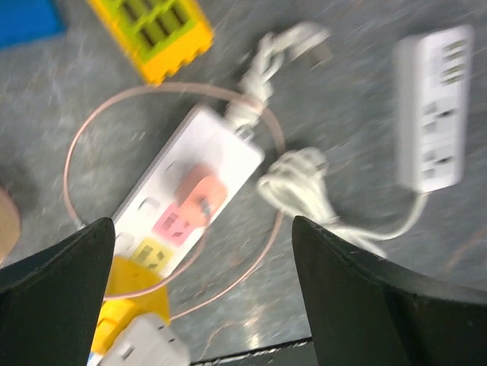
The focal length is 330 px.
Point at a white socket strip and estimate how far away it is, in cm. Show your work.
Location: (432, 53)
Edges: (434, 32), (434, 190)
Size in pixels = 190 - 32 = 158 px
True size ≈ 15.7 cm
Distance from the camera = focal length * true size / size in pixels = 330 * 15.7 / 158 = 32.8 cm
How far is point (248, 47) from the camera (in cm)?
30.1
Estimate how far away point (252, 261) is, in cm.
37.7
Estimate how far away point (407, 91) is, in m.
0.324
